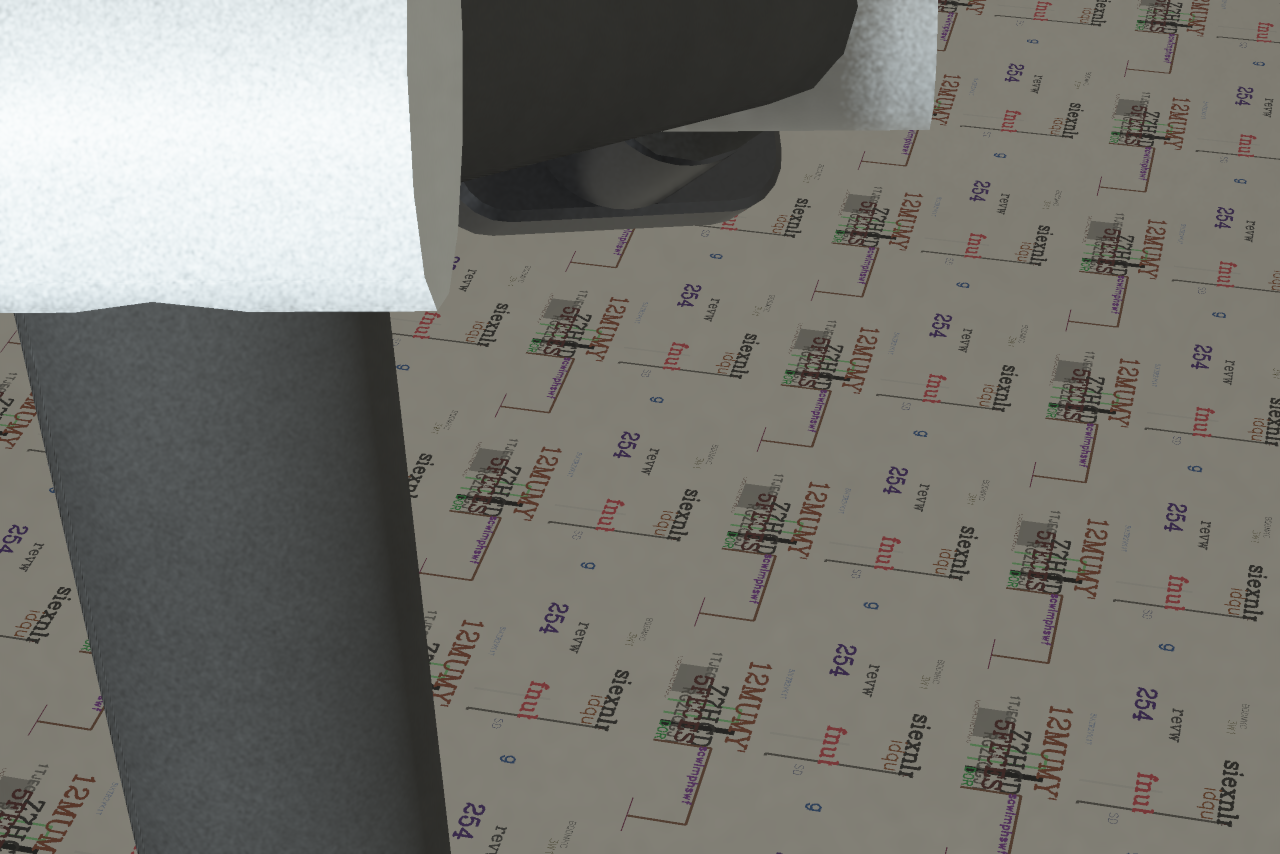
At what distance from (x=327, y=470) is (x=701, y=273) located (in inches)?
91.09

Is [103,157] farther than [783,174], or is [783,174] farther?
[783,174]

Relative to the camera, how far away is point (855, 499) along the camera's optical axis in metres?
2.434

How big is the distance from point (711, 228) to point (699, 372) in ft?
0.785

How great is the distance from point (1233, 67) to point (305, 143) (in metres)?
2.751

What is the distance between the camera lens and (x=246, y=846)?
455 millimetres

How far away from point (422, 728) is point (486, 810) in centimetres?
169.9

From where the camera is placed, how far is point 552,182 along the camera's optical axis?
0.821 metres

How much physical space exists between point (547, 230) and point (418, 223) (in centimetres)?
47.8

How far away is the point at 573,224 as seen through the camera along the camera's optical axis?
0.832 meters

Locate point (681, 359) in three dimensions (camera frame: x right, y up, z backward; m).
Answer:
(0.038, 0.061, -2.604)

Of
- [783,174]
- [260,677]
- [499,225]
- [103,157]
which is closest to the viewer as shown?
[103,157]

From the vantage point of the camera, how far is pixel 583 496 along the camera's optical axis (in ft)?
8.026

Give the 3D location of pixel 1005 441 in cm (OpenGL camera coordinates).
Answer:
(31.8, -1.3, -249.3)

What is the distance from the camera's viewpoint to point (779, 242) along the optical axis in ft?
9.040

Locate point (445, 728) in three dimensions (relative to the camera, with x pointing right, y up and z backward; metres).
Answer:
(-0.150, -0.233, -2.218)

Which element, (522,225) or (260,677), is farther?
(522,225)

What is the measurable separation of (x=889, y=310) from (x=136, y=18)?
232.8cm

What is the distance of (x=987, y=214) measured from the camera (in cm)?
278.6

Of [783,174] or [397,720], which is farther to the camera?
[783,174]

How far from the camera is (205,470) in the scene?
1.311ft

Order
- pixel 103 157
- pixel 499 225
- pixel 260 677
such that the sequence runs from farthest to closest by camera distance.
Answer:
pixel 499 225 → pixel 260 677 → pixel 103 157

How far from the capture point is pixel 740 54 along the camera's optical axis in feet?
1.904
